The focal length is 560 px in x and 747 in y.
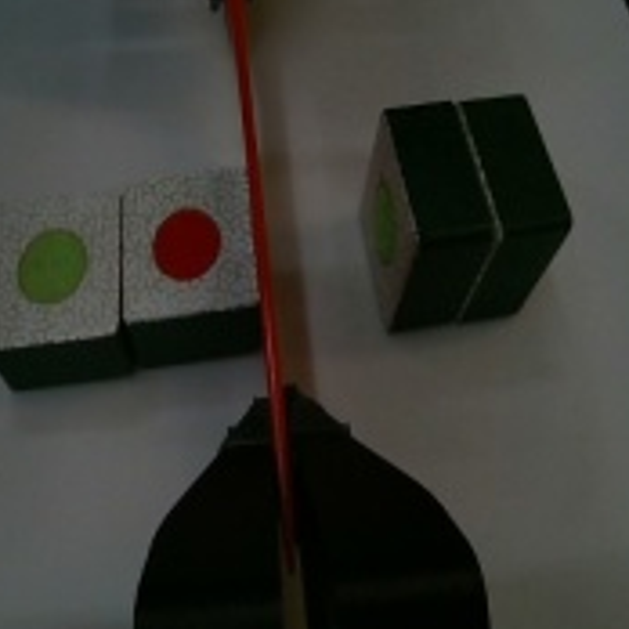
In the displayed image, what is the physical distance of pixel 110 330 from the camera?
0.470ft

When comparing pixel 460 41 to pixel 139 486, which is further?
pixel 460 41

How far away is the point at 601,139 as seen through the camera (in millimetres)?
218

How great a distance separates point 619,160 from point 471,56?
6.3cm

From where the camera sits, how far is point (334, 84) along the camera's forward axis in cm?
21.8

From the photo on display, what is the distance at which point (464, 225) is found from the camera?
14.5 cm

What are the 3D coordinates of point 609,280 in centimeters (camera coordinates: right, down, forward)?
(9.7, -0.8, 19.3)

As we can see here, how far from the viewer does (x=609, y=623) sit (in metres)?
0.148

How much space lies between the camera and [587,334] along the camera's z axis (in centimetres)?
18.3

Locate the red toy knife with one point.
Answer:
[254,164]

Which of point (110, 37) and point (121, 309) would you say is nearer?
point (121, 309)

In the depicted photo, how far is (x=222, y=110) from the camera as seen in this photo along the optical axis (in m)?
0.209

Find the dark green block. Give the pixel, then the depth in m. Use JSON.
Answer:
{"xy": [464, 211], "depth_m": 0.146}

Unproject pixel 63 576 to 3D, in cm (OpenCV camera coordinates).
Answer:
(-6.6, 5.2, 13.9)

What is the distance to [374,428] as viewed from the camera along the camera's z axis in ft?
0.538

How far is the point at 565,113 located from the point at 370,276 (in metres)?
0.099

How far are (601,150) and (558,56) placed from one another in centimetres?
3.8

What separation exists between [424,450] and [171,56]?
148mm
